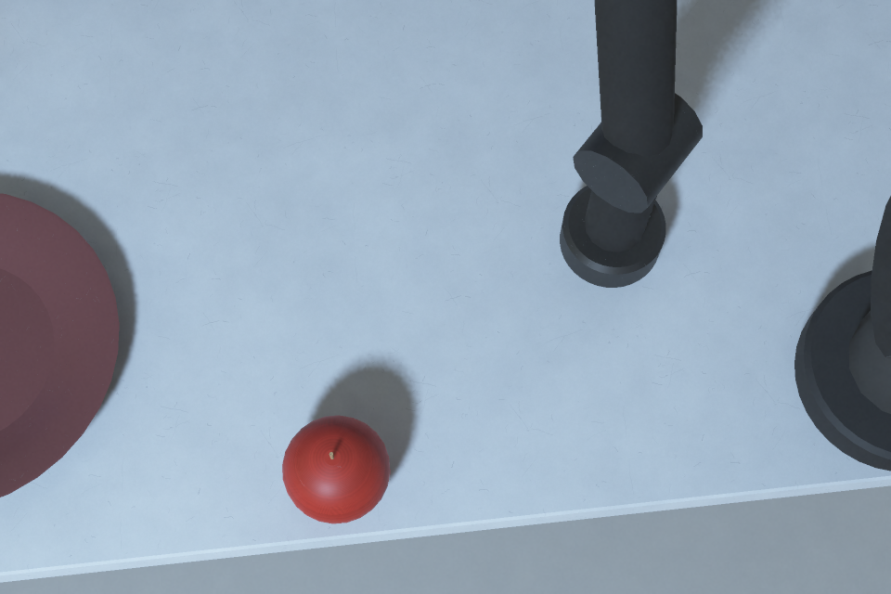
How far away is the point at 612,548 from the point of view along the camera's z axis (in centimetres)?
174.6

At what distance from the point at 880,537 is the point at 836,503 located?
70 mm

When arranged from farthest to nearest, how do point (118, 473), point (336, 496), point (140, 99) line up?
point (140, 99)
point (118, 473)
point (336, 496)

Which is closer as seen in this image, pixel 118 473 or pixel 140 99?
pixel 118 473

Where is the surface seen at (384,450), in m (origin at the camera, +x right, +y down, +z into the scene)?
(-0.041, 0.104, 0.899)

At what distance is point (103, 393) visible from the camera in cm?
93.6

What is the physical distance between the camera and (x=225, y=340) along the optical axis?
974 mm

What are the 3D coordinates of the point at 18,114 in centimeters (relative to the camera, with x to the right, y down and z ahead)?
(-33.3, -14.2, 103.8)

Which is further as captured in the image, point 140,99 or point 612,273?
point 140,99

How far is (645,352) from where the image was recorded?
38.19 inches

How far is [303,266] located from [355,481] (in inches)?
7.58

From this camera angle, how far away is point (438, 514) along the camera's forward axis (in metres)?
0.929

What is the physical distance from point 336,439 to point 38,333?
25.1 cm

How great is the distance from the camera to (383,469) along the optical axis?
89.1cm

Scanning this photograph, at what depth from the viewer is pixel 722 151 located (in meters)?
1.026

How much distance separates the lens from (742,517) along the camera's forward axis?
176.1cm

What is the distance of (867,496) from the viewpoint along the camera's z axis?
177.1 centimetres

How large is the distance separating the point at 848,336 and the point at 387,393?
329 mm

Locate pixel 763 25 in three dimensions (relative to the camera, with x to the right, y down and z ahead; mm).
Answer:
(254, -217, 1065)

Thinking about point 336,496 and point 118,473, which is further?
point 118,473

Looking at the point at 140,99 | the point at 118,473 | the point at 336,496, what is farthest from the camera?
the point at 140,99

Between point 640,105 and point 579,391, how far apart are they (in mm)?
260

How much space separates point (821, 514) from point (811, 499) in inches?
0.90
